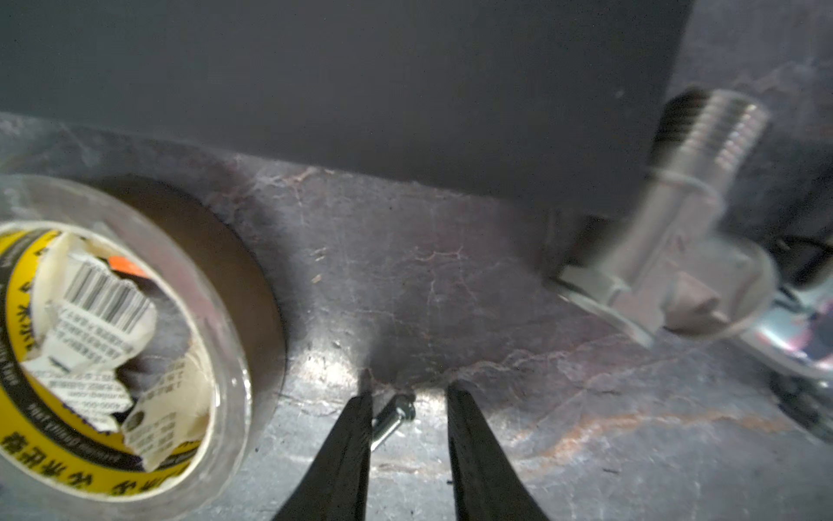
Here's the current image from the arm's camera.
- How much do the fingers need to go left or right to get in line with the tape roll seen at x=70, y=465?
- 10.9 cm left
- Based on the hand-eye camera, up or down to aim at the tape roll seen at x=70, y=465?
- Down
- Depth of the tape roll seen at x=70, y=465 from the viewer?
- Roughly 9.3 cm
